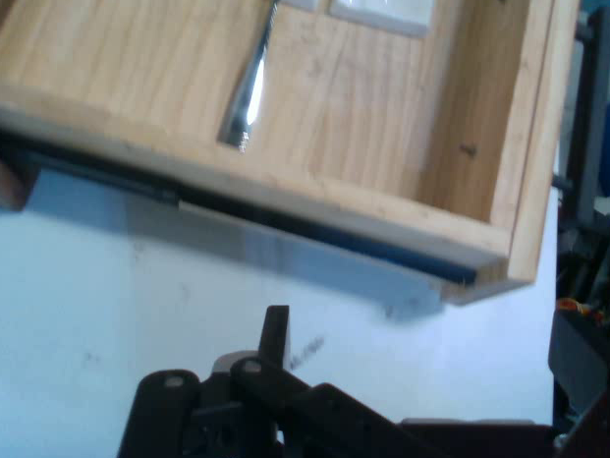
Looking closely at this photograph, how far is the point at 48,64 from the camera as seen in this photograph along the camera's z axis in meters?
0.409

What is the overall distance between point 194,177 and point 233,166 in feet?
0.098

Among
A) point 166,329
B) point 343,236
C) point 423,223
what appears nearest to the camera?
point 423,223

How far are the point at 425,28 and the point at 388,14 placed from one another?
0.102ft

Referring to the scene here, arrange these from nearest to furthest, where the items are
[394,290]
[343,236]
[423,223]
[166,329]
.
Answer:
[423,223] < [343,236] < [166,329] < [394,290]

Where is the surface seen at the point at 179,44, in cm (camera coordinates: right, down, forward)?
(-9.0, -13.2, 42.7)

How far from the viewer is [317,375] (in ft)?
1.308

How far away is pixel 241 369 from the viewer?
0.130 meters

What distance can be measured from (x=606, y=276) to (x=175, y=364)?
55.0 centimetres

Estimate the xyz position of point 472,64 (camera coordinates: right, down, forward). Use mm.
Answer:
(126, -124, 449)

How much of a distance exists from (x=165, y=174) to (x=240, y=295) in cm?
10.8

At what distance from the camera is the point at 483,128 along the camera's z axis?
386 millimetres

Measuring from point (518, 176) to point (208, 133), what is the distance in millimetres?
205

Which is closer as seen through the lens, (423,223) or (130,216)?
(423,223)

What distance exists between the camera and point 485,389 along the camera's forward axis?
0.414 meters

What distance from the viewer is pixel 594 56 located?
43.0 centimetres

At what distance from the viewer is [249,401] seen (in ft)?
0.405

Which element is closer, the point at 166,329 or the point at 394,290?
the point at 166,329

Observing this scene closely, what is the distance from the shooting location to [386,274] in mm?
427

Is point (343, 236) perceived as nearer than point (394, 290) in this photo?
Yes

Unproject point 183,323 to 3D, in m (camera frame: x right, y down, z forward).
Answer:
(-0.081, 0.063, 0.395)

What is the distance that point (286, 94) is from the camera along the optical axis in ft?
1.414

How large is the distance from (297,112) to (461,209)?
0.452ft
